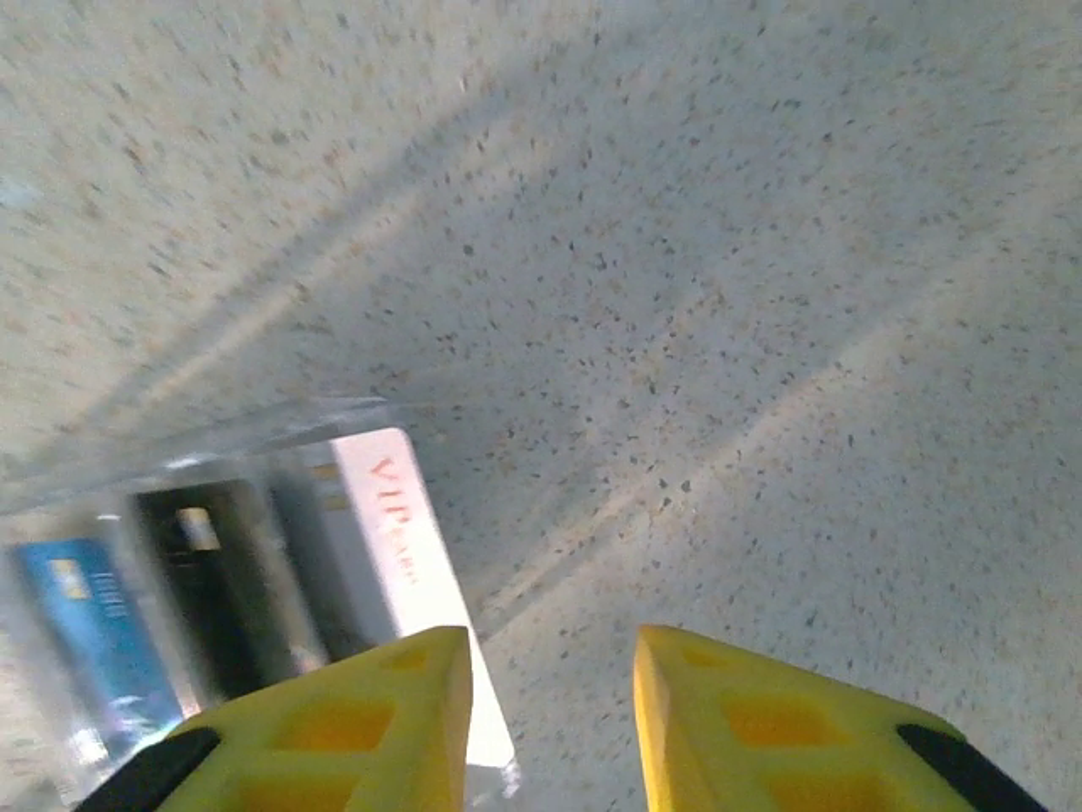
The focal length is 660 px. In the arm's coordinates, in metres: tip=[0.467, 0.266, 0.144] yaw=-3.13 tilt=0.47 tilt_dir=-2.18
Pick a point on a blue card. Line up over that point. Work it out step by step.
Blue card: at (81, 652)
Going straight down, the gripper lands at: (441, 491)
Error right in the image ≈ -0.095 m
Error up in the image ≈ -0.031 m
Image right, in the arm's axes = (cos(yaw), sin(yaw)) = (cos(-3.13), sin(-3.13)) = (-1.000, -0.012)
Image up, in the arm's axes = (-sin(yaw), cos(yaw)) = (0.012, -1.000)
Move = error right × image right + error up × image up = -0.095 × (-1.000, -0.012) + (-0.031) × (0.012, -1.000) = (0.095, 0.032) m
New position = tip + move = (0.467, 0.266) + (0.095, 0.032) = (0.562, 0.298) m
Length of the move = √(0.095² + 0.032²) = 0.100 m
Lined up to begin with (within 0.02 m)? 0.100 ≥ 0.02, so no
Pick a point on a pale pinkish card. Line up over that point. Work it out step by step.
Pale pinkish card: at (396, 552)
Going straight down, the gripper lands at: (441, 491)
Error right in the image ≈ -0.018 m
Error up in the image ≈ -0.003 m
Image right, in the arm's axes = (cos(yaw), sin(yaw)) = (cos(-3.13), sin(-3.13)) = (-1.000, -0.012)
Image up, in the arm's axes = (-sin(yaw), cos(yaw)) = (0.012, -1.000)
Move = error right × image right + error up × image up = -0.018 × (-1.000, -0.012) + (-0.003) × (0.012, -1.000) = (0.018, 0.003) m
New position = tip + move = (0.467, 0.266) + (0.018, 0.003) = (0.485, 0.269) m
Length of the move = √(0.018² + 0.003²) = 0.018 m
Lined up to begin with (within 0.02 m)? 0.018 < 0.02, so yes
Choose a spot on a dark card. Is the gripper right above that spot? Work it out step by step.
Dark card: at (210, 592)
Going straight down, the gripper lands at: (441, 491)
Error right in the image ≈ -0.060 m
Error up in the image ≈ -0.012 m
Image right, in the arm's axes = (cos(yaw), sin(yaw)) = (cos(-3.13), sin(-3.13)) = (-1.000, -0.012)
Image up, in the arm's axes = (-sin(yaw), cos(yaw)) = (0.012, -1.000)
Move = error right × image right + error up × image up = -0.060 × (-1.000, -0.012) + (-0.012) × (0.012, -1.000) = (0.060, 0.013) m
New position = tip + move = (0.467, 0.266) + (0.060, 0.013) = (0.527, 0.279) m
Length of the move = √(0.060² + 0.013²) = 0.061 m
Lined up (within 0.02 m)? 0.061 ≥ 0.02, so no
